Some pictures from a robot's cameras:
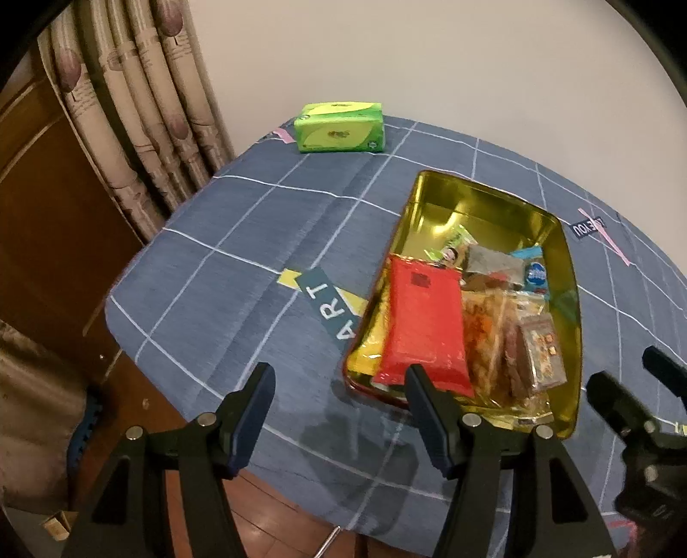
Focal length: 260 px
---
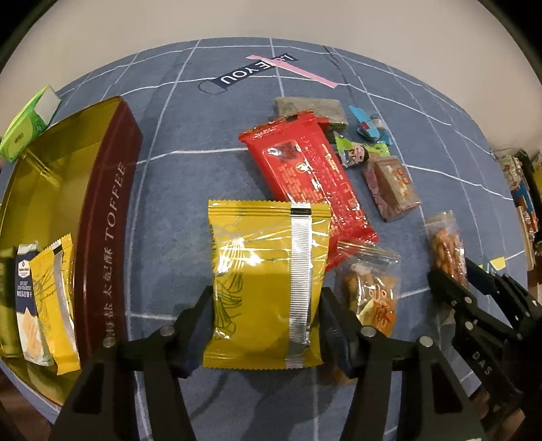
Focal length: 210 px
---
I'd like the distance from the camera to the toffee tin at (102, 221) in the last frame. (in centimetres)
9.9 centimeters

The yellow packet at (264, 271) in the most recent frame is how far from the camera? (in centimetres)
10.3 centimeters

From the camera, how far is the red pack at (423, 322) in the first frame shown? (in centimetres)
16.1 centimeters

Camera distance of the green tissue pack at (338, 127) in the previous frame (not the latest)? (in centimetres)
33.1 centimeters

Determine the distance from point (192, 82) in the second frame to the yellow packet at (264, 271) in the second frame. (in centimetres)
23.3 centimeters

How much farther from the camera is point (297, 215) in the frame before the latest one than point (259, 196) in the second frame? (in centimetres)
14.7 centimeters

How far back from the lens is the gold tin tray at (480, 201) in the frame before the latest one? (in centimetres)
25.4 centimeters

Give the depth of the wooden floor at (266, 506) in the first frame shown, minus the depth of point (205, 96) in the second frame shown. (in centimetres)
36.0 centimeters

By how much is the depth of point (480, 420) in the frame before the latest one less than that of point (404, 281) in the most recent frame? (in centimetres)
6.8 centimeters

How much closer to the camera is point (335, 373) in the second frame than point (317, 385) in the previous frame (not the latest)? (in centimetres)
8.3 centimeters

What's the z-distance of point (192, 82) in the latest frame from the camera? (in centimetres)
18.7 centimeters

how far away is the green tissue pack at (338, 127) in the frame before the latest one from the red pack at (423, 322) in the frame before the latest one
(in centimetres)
31.9 centimeters

